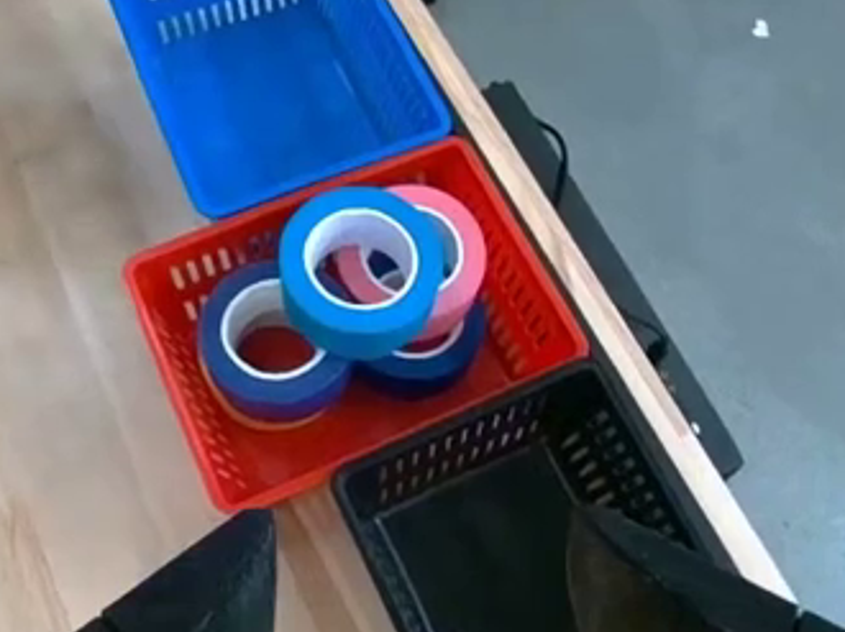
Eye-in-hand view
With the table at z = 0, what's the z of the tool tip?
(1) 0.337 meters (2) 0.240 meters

2

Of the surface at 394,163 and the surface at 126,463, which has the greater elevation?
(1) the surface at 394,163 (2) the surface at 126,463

1

